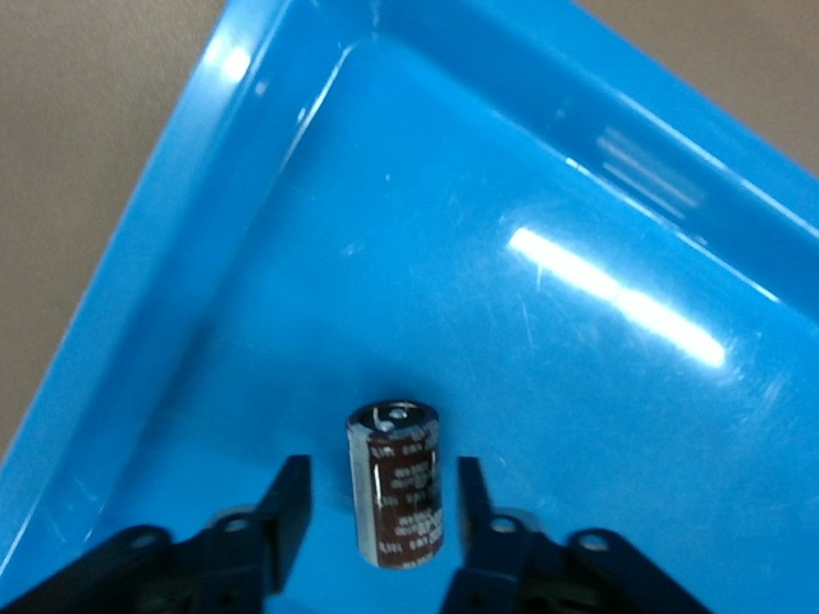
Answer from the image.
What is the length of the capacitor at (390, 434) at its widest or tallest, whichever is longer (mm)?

53 millimetres

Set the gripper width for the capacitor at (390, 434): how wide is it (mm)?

27 millimetres

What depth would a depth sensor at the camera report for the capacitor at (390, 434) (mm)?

152 millimetres

